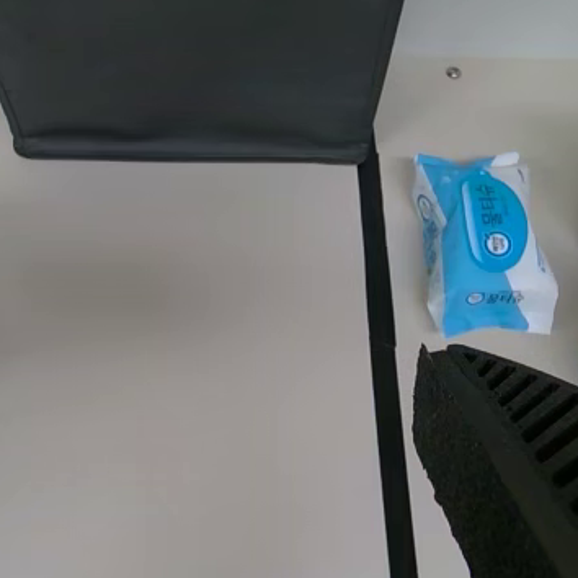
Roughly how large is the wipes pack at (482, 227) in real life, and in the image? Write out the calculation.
Physical size ≈ 12.7 cm
Endpoints: (474, 161), (496, 326)
Apparent size = √((496 − 474)² + (326 − 161)²) = 166 px
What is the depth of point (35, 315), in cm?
48.0
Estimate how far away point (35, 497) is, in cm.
42.5
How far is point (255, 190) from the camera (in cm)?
52.9
